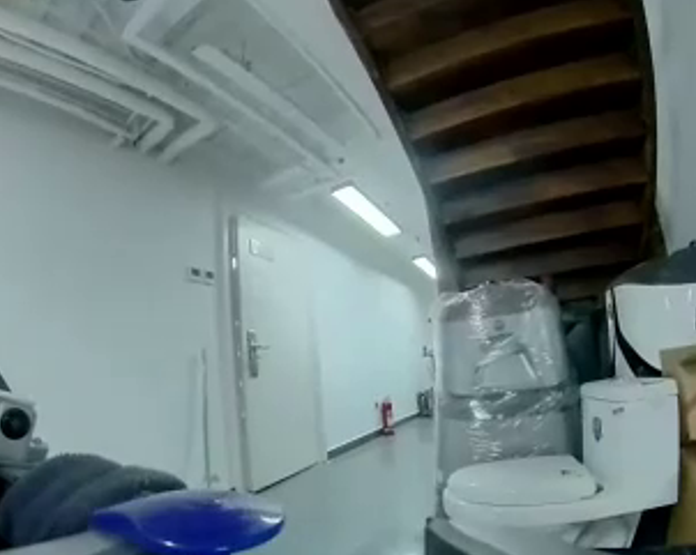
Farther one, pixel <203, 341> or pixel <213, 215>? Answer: pixel <213, 215>
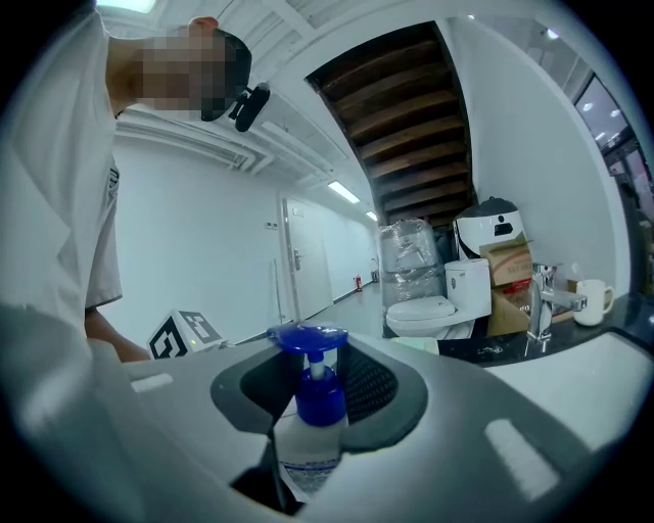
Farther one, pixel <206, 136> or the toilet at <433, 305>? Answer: pixel <206, 136>
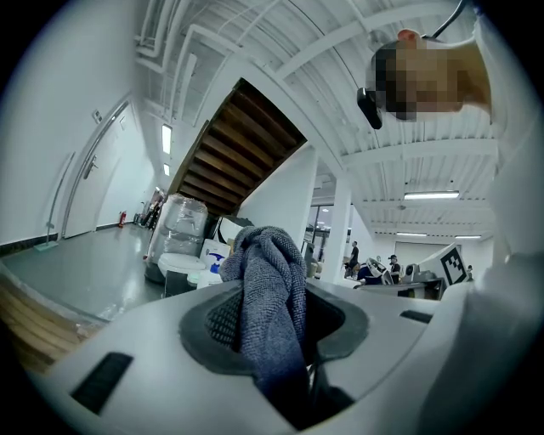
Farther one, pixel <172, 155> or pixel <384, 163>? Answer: pixel <172, 155>
